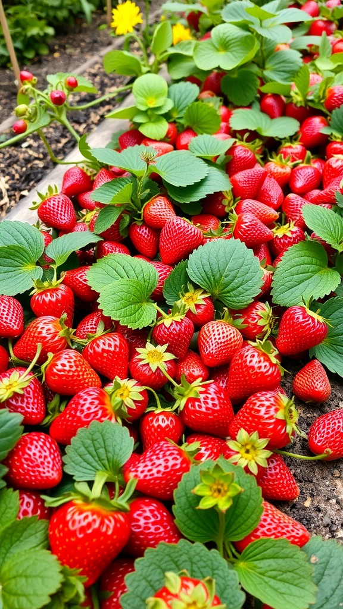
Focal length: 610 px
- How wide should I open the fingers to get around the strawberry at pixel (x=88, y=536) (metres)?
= 0.037
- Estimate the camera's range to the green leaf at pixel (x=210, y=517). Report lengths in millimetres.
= 304
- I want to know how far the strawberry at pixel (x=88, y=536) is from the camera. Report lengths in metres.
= 0.278
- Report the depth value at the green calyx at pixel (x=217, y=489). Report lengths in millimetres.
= 297
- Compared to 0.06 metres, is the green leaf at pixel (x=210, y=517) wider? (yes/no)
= No
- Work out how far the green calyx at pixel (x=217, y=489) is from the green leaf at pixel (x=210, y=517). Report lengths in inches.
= 0.7
